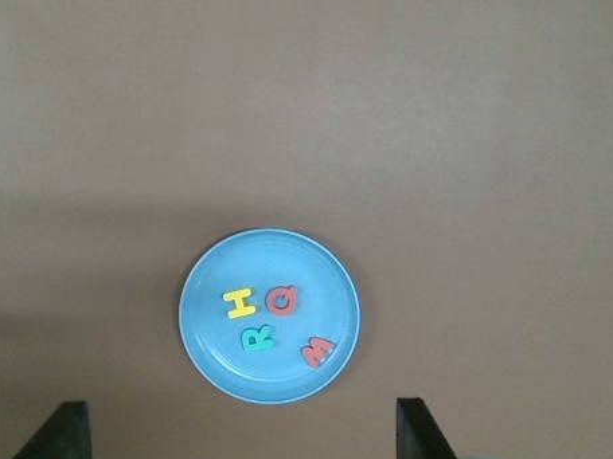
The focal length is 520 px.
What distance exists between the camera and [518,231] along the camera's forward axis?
1.924 feet

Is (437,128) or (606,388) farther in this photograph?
(606,388)

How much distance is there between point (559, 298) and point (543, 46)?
0.28 meters

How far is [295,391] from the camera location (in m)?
0.59

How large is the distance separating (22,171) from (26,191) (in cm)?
2.3

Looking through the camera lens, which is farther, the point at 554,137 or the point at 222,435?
the point at 222,435

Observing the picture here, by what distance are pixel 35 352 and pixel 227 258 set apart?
25.5 cm

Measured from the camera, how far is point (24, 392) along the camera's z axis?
59.8 centimetres

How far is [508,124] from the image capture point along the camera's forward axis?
57.0cm

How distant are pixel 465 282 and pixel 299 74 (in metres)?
0.29

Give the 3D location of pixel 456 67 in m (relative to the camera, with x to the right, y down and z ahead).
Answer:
(0.160, -0.174, 0.560)

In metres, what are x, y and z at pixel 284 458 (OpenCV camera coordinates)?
(-0.027, 0.270, 0.617)

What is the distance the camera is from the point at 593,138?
0.57m

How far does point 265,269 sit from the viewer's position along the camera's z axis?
1.903 feet

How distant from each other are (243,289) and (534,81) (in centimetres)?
38.7

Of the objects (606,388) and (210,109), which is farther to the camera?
(606,388)

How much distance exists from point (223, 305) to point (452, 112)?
32.9 centimetres

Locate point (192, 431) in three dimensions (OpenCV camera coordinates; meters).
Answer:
(-0.134, 0.238, 0.609)

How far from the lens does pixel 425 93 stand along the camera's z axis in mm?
563

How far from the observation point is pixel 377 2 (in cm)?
54.9

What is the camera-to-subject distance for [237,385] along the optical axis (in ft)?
1.92
